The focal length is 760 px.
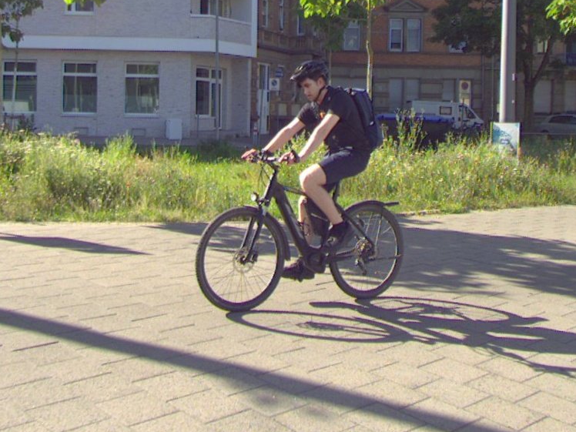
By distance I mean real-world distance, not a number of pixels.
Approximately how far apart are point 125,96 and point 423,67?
2313cm

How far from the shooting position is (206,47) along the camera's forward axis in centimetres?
3325

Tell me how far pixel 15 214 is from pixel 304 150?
4641 millimetres

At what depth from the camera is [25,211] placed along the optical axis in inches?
339

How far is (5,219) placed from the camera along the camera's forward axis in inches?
332

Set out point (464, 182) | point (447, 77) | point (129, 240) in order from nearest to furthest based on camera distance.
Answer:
point (129, 240), point (464, 182), point (447, 77)

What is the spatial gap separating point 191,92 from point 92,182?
80.2 ft

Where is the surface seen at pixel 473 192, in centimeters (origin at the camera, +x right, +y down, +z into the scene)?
(284, -36, 1214)

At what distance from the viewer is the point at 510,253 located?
8.01 metres

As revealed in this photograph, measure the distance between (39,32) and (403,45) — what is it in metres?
25.6

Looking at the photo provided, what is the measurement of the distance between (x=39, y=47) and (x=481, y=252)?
2924 cm

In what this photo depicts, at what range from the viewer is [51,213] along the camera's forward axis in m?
8.98

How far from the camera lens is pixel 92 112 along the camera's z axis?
111 ft

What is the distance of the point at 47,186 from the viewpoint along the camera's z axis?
959 centimetres

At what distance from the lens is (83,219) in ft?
28.8

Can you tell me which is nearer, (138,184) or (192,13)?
(138,184)

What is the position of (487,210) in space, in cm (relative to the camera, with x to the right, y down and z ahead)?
(276, -9, 1104)

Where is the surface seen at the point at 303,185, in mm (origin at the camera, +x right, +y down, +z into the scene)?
(105, -213, 5584)

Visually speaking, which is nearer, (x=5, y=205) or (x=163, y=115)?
(x=5, y=205)

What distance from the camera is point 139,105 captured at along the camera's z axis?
34.1 m

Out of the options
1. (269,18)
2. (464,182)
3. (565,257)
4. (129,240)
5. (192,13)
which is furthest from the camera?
(269,18)

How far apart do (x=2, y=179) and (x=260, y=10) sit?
1171 inches

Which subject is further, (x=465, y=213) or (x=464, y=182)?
(x=464, y=182)
